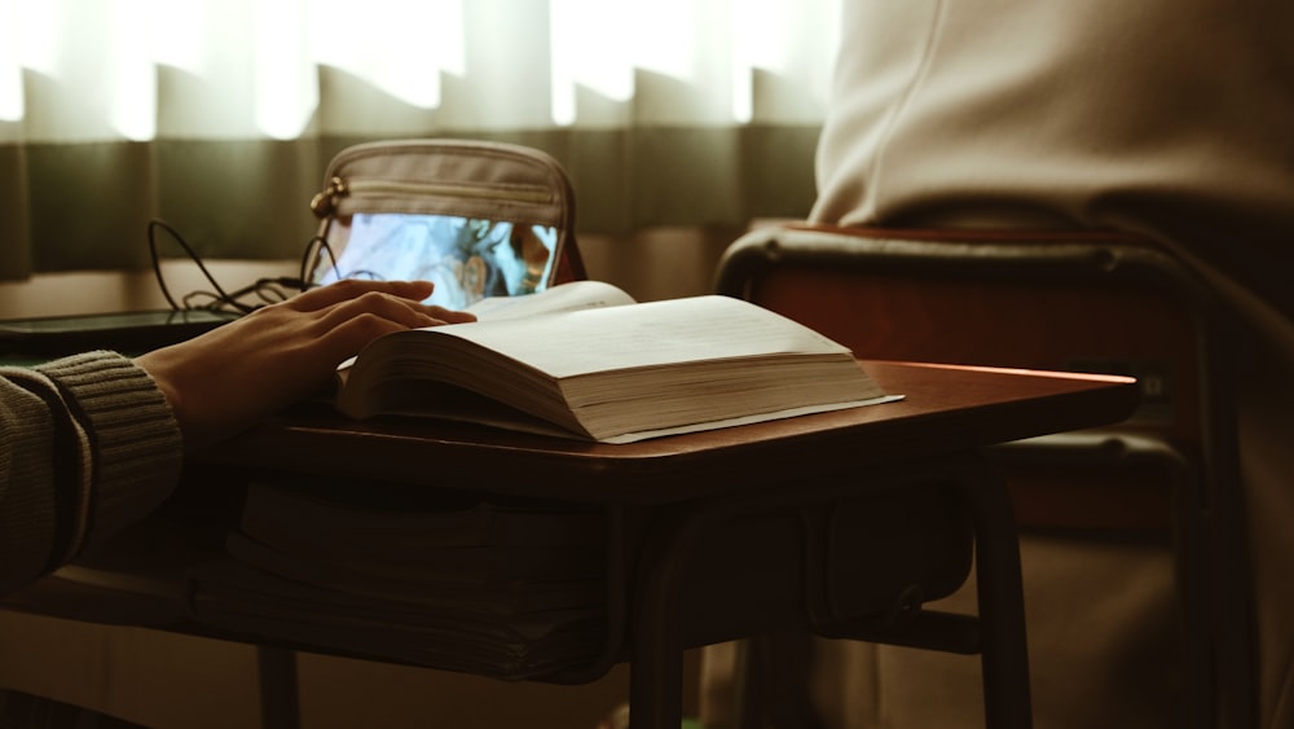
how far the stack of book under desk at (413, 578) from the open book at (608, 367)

Approx. 15.2 cm.

